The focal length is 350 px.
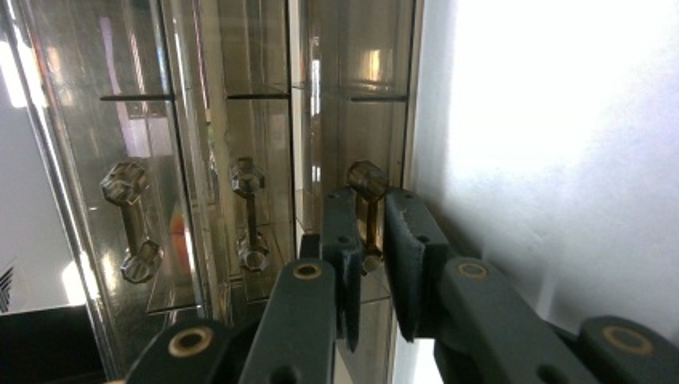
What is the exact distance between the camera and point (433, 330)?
7.7 cm

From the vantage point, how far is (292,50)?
8.4 centimetres

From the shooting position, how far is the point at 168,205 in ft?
0.305

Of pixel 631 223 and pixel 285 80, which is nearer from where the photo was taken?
pixel 631 223

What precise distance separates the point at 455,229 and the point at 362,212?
0.025 m

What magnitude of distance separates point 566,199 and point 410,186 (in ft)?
0.134

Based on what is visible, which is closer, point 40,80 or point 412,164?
point 40,80

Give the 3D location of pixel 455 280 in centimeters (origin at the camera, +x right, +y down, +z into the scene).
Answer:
(2.2, 1.6, 6.5)

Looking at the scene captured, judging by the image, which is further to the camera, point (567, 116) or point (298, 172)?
point (298, 172)

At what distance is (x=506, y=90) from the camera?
0.265ft

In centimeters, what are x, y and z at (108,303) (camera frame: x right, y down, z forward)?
(-6.5, 3.1, 9.7)

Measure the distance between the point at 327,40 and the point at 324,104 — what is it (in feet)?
0.049

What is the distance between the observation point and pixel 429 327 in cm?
7.7

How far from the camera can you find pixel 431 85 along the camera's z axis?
0.091 metres

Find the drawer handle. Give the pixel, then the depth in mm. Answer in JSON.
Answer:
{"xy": [367, 178], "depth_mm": 91}

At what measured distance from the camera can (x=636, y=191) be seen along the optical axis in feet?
0.195

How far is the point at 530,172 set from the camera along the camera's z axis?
7.9 centimetres
